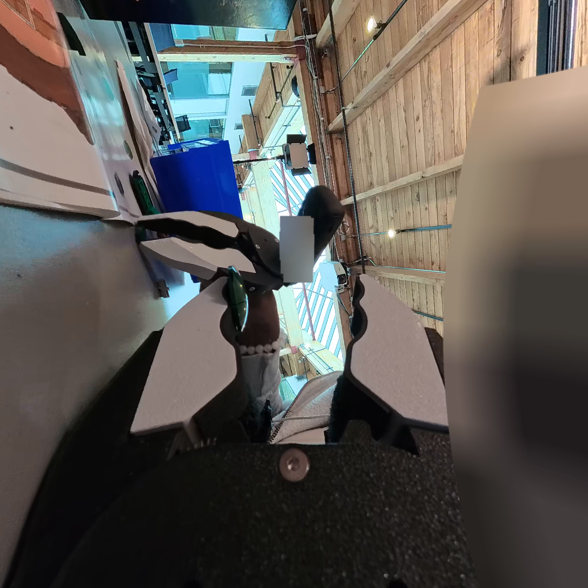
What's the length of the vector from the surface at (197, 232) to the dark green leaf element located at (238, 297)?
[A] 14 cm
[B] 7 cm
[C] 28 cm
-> [A]
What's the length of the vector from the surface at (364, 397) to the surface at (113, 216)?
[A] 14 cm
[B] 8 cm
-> [A]
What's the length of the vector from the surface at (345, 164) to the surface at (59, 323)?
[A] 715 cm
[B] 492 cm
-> [B]
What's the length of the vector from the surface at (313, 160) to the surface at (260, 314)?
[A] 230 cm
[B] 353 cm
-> [A]
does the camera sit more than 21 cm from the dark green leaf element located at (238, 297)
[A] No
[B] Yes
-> [A]
